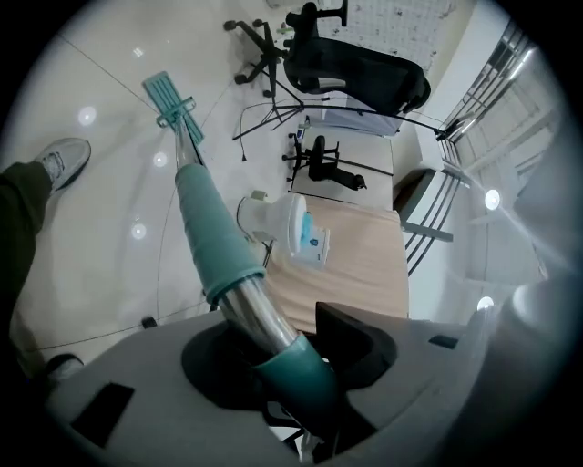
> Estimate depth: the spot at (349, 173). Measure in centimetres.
Looks like 169.4 centimetres.
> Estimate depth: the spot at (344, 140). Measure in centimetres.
Looks like 204.7 centimetres.
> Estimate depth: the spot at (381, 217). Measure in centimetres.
Looks like 169.4 centimetres.
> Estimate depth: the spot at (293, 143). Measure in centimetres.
Looks like 180.5 centimetres.
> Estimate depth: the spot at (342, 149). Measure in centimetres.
Looks like 204.8 centimetres.
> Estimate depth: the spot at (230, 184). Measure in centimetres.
Looks like 81.9 centimetres.
